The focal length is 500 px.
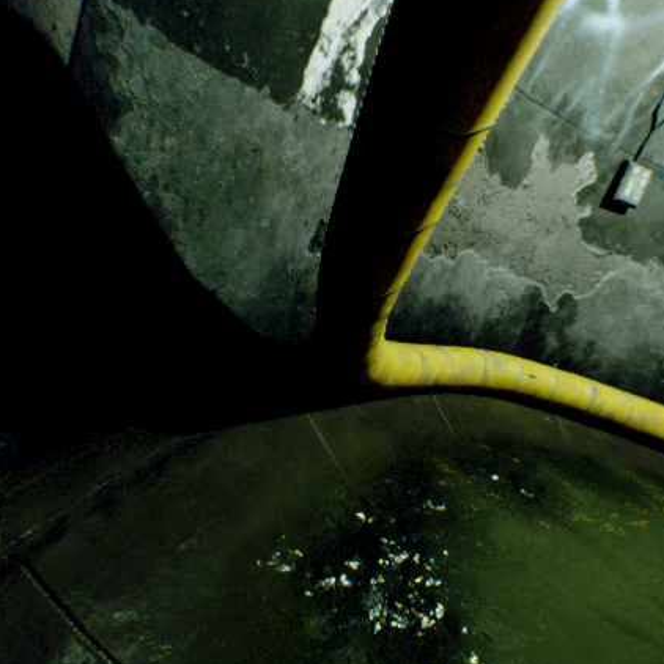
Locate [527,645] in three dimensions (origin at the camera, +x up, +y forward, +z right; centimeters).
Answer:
(-172, 274, 109)

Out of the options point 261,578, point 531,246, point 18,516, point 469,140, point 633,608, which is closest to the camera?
point 469,140

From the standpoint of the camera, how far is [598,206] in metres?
4.92

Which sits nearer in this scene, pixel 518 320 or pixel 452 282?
pixel 452 282

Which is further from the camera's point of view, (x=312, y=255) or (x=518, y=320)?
(x=518, y=320)

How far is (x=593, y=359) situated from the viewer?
5511 millimetres

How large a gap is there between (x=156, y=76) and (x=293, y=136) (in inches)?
40.9

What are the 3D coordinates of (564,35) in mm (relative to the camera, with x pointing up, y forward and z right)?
(2438, 3797, 1904)

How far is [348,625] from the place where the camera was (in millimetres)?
2411

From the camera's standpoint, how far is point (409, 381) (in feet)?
14.1

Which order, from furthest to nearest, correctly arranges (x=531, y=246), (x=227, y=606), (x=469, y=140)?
(x=531, y=246)
(x=227, y=606)
(x=469, y=140)

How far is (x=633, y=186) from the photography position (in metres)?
4.66

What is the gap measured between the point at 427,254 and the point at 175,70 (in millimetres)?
3012

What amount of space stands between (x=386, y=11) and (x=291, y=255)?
1541 mm

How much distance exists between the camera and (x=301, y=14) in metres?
2.29

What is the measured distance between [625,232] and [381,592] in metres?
4.45

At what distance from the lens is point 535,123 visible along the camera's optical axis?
4329mm

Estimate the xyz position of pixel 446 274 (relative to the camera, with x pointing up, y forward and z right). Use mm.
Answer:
(560, 4722, 1112)

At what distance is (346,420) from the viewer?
391 centimetres

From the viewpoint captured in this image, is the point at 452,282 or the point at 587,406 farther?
the point at 587,406

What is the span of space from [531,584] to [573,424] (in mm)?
2590

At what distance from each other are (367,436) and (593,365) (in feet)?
10.6

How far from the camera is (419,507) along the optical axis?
3447mm
